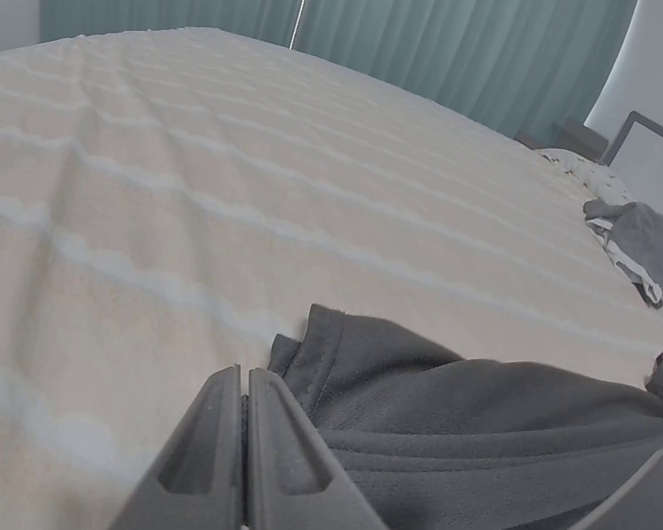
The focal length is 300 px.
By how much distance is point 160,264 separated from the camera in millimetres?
137

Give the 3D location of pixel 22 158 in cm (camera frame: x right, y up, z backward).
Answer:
(-20.8, 6.8, -13.0)

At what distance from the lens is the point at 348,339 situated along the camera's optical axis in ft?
0.462

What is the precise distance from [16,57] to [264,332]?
525 mm

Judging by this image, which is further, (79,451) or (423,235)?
(423,235)

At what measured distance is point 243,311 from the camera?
142mm

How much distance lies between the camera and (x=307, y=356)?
13.0 cm

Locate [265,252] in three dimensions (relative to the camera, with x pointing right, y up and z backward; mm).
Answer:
(-38, 7, -176)

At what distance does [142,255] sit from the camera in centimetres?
13.5

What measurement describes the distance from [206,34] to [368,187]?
865 mm

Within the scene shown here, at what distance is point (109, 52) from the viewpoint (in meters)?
0.350

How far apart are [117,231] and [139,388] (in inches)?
3.46

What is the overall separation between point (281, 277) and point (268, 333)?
1.46 inches

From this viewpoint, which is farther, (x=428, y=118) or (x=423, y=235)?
(x=428, y=118)

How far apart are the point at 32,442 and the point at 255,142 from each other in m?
0.278

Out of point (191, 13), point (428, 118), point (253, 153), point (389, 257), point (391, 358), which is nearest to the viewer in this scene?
point (391, 358)

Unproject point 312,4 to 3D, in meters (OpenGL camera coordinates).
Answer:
(-0.014, 1.166, -1.103)

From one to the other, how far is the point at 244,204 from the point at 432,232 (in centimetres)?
17.1

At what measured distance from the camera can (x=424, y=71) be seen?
1.350m

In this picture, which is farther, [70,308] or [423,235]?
[423,235]

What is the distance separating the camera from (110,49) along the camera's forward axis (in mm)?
360

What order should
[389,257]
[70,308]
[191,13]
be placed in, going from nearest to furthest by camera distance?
[70,308]
[389,257]
[191,13]

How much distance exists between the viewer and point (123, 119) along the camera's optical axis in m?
0.212
